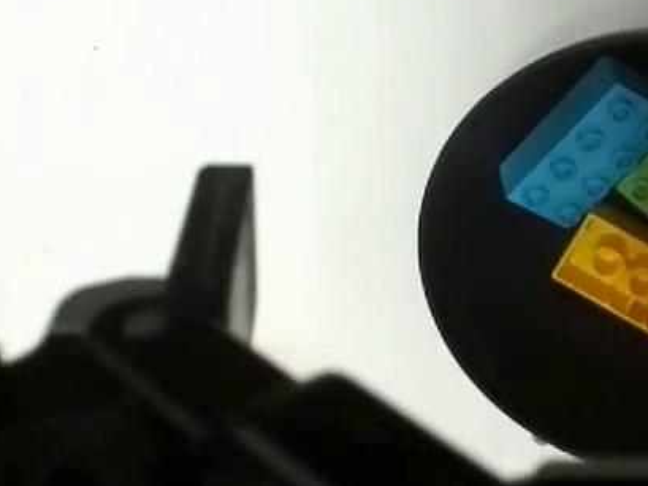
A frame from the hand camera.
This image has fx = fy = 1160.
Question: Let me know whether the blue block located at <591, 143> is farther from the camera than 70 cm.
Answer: Nope.

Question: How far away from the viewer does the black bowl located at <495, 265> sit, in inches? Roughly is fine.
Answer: The black bowl located at <495, 265> sits about 17 in away.

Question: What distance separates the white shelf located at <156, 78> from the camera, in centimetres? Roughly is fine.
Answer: The depth is 51 cm.

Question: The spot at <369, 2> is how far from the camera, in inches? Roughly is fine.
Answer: I'd say 18 in.

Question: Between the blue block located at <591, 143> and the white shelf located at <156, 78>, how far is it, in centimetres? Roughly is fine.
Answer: It comes to 21 cm.

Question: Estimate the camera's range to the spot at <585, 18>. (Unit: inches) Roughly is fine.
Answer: Depth: 17 in.

